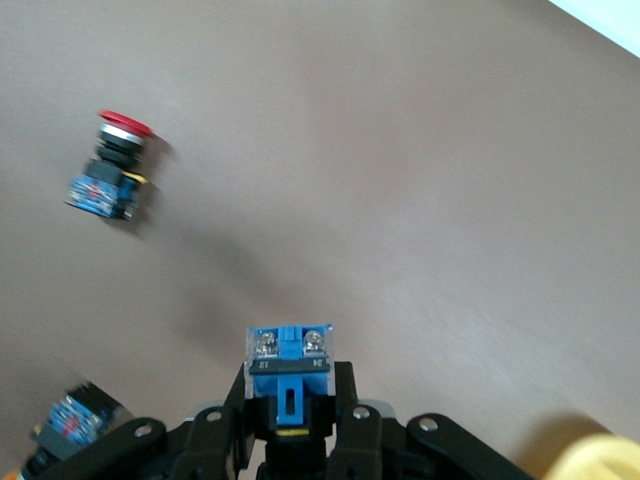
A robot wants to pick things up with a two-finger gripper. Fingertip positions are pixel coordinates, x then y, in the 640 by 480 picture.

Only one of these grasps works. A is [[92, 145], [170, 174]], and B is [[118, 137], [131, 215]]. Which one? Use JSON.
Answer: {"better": "A", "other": "finger_hits_object"}

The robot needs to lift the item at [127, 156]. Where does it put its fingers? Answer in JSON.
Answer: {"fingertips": [[121, 228], [133, 116]]}

